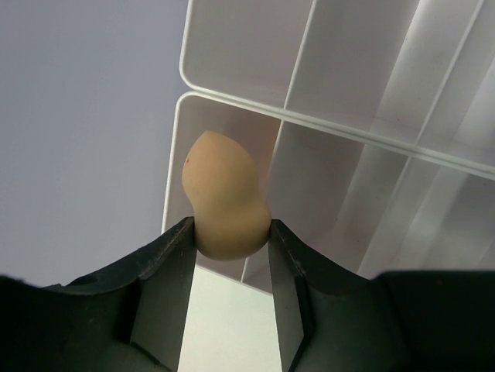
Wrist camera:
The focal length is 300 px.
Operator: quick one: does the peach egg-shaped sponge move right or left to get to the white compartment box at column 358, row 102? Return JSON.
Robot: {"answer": "right"}
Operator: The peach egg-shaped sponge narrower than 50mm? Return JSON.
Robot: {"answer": true}
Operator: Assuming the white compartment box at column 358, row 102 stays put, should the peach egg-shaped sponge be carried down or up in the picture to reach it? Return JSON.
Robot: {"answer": "up"}
